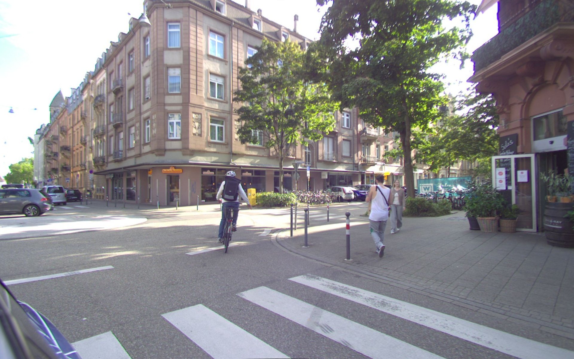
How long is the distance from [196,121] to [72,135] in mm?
39752

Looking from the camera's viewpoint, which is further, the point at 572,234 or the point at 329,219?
the point at 329,219

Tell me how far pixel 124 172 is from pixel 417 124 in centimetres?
2626

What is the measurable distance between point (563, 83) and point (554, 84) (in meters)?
0.50

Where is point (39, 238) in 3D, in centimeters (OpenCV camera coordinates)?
(-673, 162, 824)

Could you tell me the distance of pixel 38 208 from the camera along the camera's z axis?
15022 mm

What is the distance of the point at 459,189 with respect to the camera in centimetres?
1964

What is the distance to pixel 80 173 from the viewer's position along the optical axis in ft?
151

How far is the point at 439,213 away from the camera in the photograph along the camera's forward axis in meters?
13.9

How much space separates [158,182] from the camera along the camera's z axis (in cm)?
2302

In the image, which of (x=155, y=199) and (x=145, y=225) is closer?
(x=145, y=225)

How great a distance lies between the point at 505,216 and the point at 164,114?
22.4 m

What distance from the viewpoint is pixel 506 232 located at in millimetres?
7794

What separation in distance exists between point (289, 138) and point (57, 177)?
6033 centimetres

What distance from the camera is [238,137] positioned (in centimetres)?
2623

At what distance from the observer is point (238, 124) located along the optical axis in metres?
26.3

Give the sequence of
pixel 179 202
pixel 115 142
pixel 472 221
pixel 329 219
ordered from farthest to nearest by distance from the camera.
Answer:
pixel 115 142, pixel 179 202, pixel 329 219, pixel 472 221

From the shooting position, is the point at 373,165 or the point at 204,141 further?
the point at 373,165

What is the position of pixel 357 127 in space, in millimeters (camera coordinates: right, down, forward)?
(9823, -6550, 39195)

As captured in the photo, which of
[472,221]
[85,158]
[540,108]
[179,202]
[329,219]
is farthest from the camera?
[85,158]

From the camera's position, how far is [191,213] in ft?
56.3

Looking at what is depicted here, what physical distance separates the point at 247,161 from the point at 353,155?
16.9 metres

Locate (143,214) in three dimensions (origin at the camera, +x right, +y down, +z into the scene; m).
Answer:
(-7.69, 1.92, 16.44)
